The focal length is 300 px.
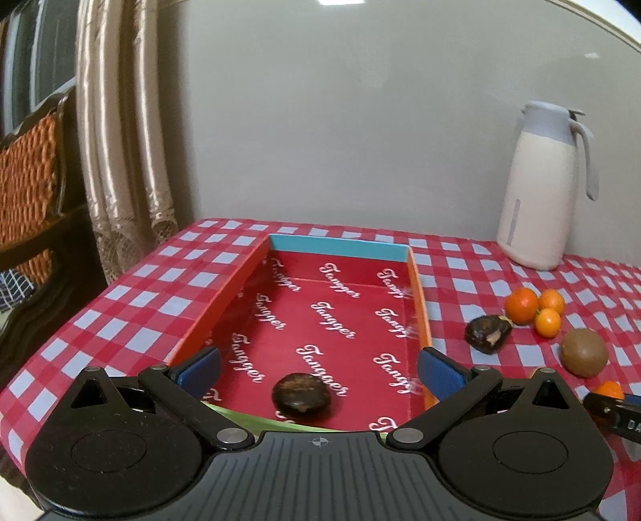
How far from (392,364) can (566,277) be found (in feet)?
1.208

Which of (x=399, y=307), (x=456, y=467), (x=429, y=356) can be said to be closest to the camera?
(x=456, y=467)

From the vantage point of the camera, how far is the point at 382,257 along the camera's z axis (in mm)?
337

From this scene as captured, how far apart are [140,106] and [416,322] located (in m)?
0.629

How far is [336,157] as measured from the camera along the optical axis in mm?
525

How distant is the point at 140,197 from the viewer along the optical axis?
1.799 ft

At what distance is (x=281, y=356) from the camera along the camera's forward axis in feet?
0.844

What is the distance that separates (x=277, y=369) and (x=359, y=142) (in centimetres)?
42.7

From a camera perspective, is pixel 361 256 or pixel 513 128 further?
pixel 513 128

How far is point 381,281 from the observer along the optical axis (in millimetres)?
352

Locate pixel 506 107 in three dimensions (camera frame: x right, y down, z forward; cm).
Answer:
(33.8, -30.6, 39.8)

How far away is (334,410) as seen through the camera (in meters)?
0.208

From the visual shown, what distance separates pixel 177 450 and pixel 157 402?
0.030 m

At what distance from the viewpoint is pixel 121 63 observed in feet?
1.277

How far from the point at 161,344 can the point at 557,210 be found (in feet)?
1.802

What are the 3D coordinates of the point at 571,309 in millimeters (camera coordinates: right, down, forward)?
(343, 44, 299)

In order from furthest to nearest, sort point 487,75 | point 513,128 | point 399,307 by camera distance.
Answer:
point 513,128, point 487,75, point 399,307

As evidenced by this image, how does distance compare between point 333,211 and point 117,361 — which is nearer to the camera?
point 117,361

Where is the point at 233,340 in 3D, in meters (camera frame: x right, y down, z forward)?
(-0.081, 0.059, 0.268)

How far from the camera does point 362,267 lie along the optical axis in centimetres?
34.9

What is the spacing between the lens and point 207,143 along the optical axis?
56.2 cm

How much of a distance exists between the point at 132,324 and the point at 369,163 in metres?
0.460

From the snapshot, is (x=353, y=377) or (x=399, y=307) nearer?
(x=353, y=377)
